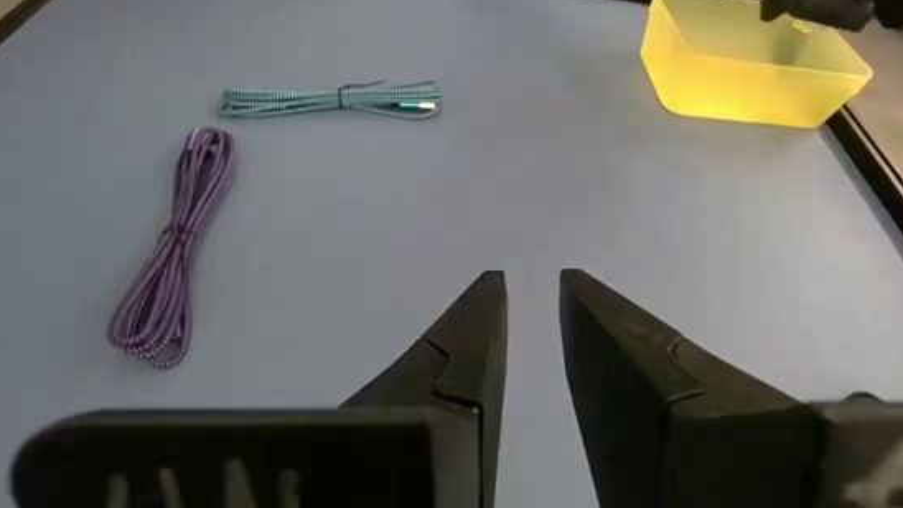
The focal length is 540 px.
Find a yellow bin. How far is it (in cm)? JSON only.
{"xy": [747, 70], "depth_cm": 45.8}
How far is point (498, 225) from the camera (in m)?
0.363
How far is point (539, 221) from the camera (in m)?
0.371
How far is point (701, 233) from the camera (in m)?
0.392
